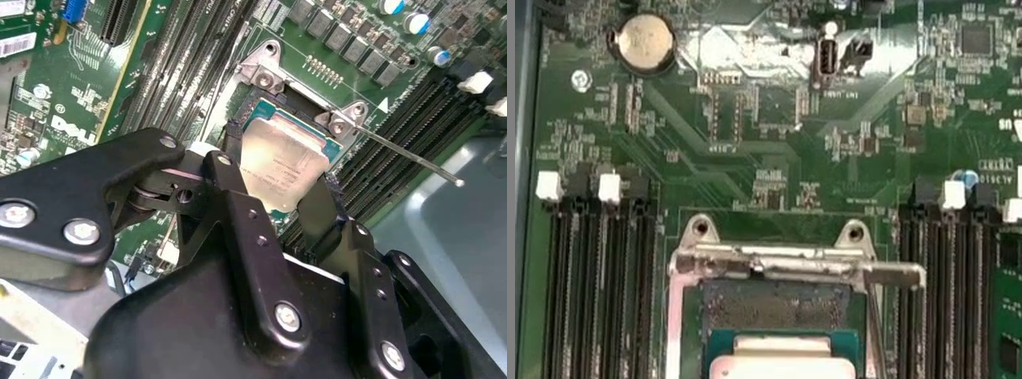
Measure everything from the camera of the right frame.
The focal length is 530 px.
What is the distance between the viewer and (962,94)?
0.198 metres

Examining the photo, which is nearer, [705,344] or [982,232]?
[705,344]

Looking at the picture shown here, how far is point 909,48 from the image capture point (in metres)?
0.198

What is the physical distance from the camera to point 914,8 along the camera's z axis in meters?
0.199

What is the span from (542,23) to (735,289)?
0.393ft

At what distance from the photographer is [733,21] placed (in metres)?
0.195

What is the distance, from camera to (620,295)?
184mm

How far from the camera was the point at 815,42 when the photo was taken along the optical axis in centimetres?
19.5

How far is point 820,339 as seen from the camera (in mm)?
157

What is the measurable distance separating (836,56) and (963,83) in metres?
0.052

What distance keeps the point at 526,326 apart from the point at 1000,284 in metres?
0.165

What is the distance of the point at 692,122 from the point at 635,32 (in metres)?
0.038

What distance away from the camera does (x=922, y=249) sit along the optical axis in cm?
19.0

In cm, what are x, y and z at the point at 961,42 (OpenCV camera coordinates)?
(7.2, -5.5, 19.9)

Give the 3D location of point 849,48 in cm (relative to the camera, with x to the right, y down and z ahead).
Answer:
(2.9, -5.1, 19.0)

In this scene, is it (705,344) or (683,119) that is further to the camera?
(683,119)

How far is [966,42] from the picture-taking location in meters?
0.199

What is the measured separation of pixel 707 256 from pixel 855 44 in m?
0.091

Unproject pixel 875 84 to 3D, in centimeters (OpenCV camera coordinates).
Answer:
(4.0, -3.9, 19.6)

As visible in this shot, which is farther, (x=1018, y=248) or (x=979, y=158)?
(x=979, y=158)

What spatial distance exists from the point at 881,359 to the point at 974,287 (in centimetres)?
4.2
